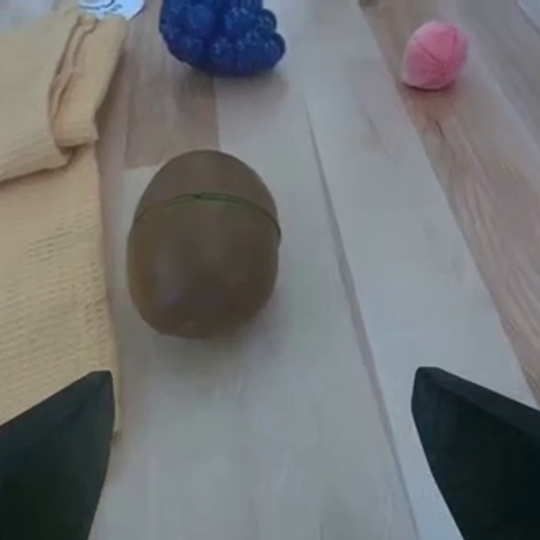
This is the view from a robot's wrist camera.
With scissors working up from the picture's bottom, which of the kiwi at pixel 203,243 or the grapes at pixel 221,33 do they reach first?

the kiwi

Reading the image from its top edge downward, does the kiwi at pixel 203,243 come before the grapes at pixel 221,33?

no

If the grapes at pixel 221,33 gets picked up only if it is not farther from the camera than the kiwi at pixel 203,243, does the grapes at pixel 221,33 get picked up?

no

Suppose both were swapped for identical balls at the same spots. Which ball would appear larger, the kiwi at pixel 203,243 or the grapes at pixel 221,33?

the kiwi

